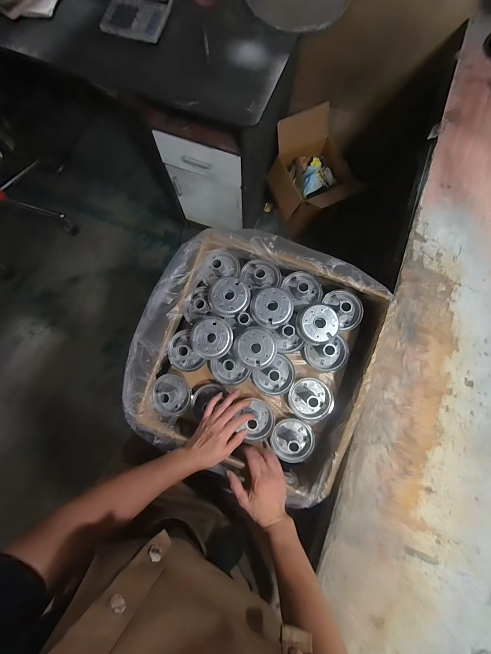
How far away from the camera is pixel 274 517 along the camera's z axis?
0.49 m

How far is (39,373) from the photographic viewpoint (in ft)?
4.45

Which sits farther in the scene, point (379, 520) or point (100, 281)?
point (100, 281)

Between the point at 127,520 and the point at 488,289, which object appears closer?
the point at 127,520

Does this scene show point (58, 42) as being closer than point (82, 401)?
Yes

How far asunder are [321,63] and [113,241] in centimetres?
117.9

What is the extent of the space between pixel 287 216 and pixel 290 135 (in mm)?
353

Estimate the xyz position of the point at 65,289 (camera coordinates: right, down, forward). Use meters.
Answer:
(-0.888, -0.186, 1.324)

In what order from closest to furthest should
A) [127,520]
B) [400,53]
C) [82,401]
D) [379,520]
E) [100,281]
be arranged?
[127,520]
[379,520]
[400,53]
[100,281]
[82,401]

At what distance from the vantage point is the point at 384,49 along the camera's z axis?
954mm

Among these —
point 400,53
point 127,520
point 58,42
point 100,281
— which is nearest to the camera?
point 127,520

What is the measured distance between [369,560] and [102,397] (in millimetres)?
1439

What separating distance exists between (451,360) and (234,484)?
0.53 meters

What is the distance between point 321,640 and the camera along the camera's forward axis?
338mm

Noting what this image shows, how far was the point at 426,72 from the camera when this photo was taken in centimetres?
97.6

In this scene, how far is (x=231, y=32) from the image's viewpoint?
2.354ft

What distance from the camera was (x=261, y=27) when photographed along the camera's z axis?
0.72 m

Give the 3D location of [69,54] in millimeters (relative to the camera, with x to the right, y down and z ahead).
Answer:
(-485, -751, 737)

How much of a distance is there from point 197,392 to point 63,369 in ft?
3.85

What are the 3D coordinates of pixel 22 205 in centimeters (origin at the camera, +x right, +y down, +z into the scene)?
(-111.7, -61.2, 134.2)

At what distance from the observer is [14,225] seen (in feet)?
4.41

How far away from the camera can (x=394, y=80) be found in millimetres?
1020

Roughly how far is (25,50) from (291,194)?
3.026 ft
